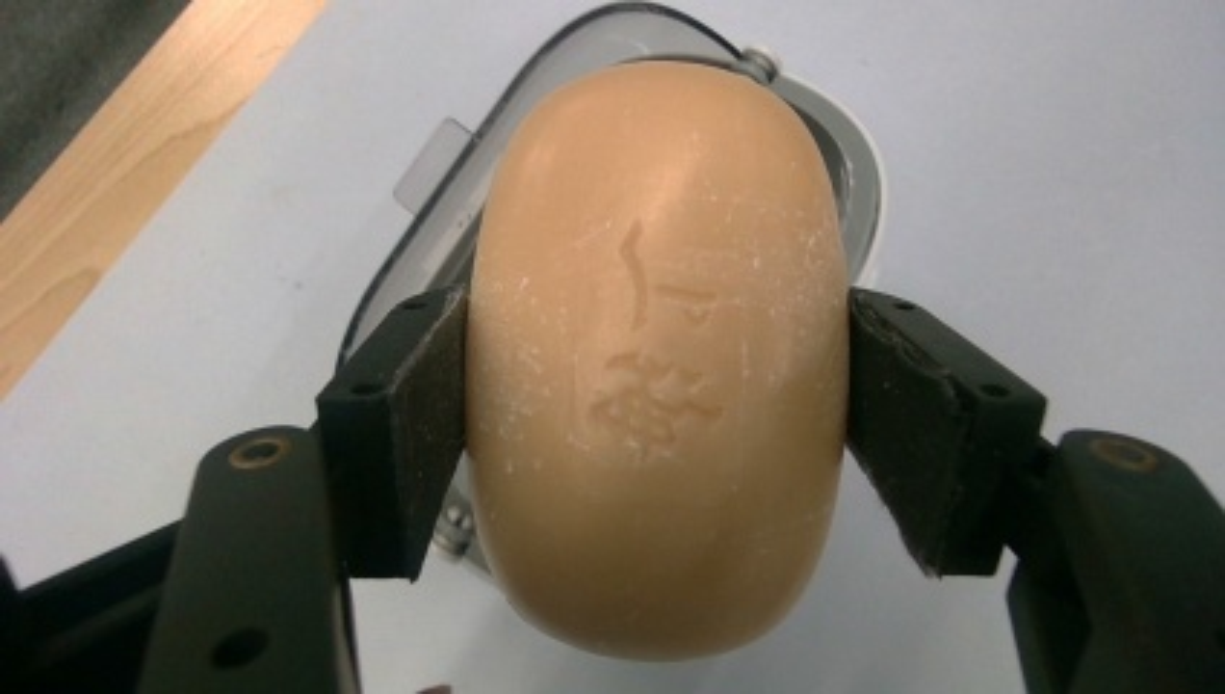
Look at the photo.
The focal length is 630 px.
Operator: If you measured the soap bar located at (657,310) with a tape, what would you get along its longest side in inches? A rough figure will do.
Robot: 4
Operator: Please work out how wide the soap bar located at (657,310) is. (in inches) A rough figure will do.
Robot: 2
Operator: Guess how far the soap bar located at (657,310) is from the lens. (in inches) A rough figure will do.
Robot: 3
